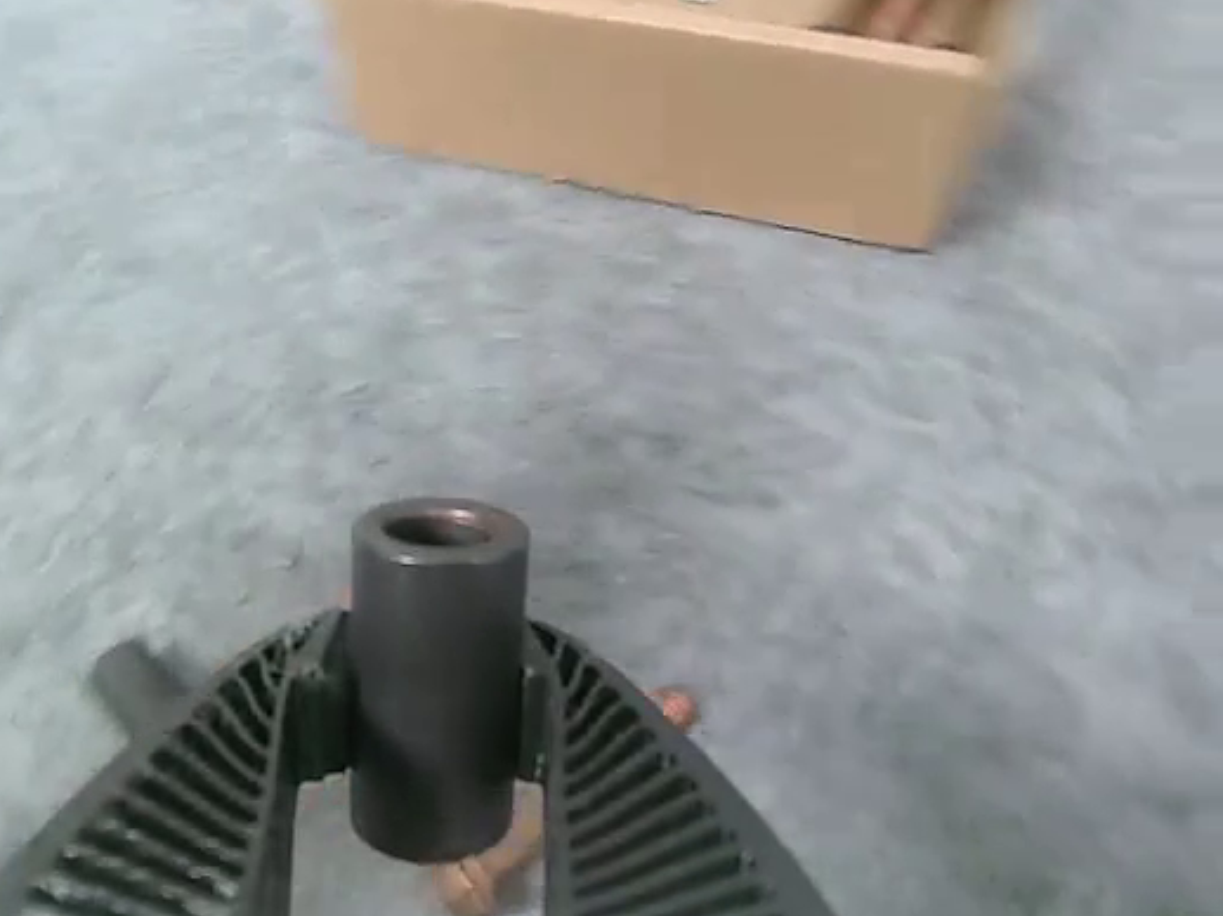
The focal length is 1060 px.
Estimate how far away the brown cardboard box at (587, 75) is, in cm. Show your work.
Real size ≈ 19.0 cm
Endpoints: (348, 75), (1004, 75)
Size in the image = 1004 − 348 = 656 px
Depth = focal length × real size / size in the image = 1060 × 19.0 / 656 = 30.7 cm
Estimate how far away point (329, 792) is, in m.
0.26
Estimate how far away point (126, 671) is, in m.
0.27
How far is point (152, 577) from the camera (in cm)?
29.7
